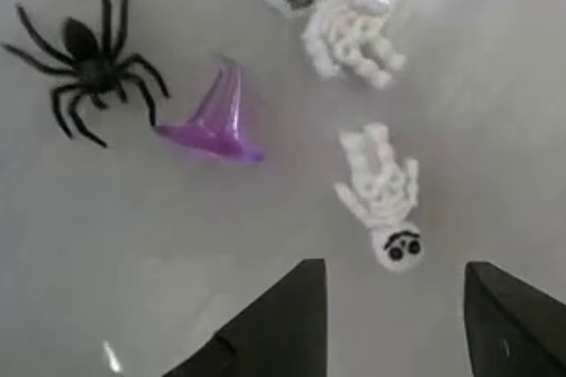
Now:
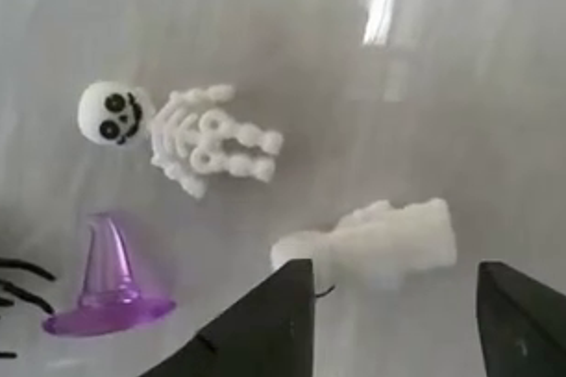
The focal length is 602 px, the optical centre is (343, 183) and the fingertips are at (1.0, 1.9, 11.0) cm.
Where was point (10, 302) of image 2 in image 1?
[127, 98]
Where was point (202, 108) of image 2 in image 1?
[361, 11]
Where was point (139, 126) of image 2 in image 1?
[314, 1]
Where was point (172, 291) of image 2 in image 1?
[264, 146]
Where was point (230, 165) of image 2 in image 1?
[362, 64]
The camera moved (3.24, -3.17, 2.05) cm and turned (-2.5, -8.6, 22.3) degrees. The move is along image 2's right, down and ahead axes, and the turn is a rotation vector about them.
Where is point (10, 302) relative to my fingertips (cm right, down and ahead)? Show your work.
Same point in image 1: (127, 98)
Lens distortion: small
Corrected for the turn = (127, 98) rotated by (2.5, 8.6, -22.3) degrees = (202, 144)
Parallax in x = 202 - 10 = 192 px
Pixels from centre = 202 - 343 = -141 px
Depth = (focal length * move right - pixels from centre * move ahead) / parallax = (602 * 3.24 - (-141) * 2.05) / 192 = (1950.48 - (-289.05)) / 192 = 2239.53 / 192 = 11.7 cm
Right of the camera = (x - centre x) * depth / focal length = (10 - 343) * 11.7 / 602 = -6.5 cm
Down from the camera = (y - centre y) * depth / focal length = (302 - 183) * 11.7 / 602 = 2.3 cm
Offset = (right, down, depth) - fingertips = (-6.5, 2.3, 11.7) - (1.0, 1.9, 11.0) = (-7.5, 0.4, 0.7) cm
Is that point where the fingertips would close? no
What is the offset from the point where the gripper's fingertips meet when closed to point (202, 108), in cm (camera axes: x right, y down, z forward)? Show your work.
Same point in image 1: (361, 11)
Lens distortion: small
Corrected for the turn = (361, 11) rotated by (2.5, 8.6, -22.3) degrees = (377, -30)
Parallax in x = 377 - 202 = 175 px
Pixels from centre = 377 - 343 = 34 px
Depth = (focal length * move right - pixels from centre * move ahead) / parallax = (602 * 3.24 - 34 * 2.05) / 175 = (1950.48 - 69.7) / 175 = 1880.78 / 175 = 10.7 cm
Right of the camera = (x - centre x) * depth / focal length = (202 - 343) * 10.7 / 602 = -2.5 cm
Down from the camera = (y - centre y) * depth / focal length = (108 - 183) * 10.7 / 602 = -1.3 cm
Offset = (right, down, depth) - fingertips = (-2.5, -1.3, 10.7) - (1.0, 1.9, 11.0) = (-3.5, -3.2, -0.3) cm
Is that point where the fingertips would close? no
